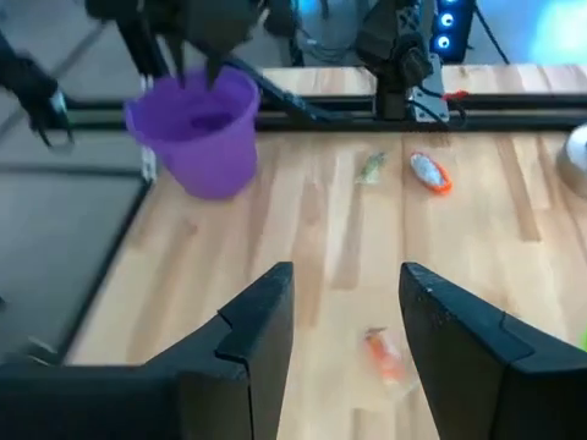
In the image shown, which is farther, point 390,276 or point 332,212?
point 332,212

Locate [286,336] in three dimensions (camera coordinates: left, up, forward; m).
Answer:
(0.001, -0.027, 0.091)

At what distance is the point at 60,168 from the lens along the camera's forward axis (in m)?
1.993

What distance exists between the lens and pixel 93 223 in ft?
5.676

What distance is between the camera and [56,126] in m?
0.718

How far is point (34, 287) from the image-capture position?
1.554 m

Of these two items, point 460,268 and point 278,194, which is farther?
point 278,194

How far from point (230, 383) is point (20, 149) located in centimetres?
254.0

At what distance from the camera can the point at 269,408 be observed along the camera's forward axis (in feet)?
0.247

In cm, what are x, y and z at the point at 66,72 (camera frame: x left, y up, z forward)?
(140.1, 91.4, 253.4)

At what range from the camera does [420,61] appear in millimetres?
526

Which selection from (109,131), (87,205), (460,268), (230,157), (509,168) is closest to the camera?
(460,268)

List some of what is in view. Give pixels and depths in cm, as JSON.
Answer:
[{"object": "orange-red candy", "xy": [383, 355], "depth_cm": 40.8}]

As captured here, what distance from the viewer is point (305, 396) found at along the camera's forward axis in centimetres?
39.8

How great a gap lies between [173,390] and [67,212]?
6.583ft

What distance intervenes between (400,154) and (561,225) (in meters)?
0.233

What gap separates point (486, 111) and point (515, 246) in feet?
0.842

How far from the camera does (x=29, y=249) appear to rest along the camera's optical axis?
5.522 ft
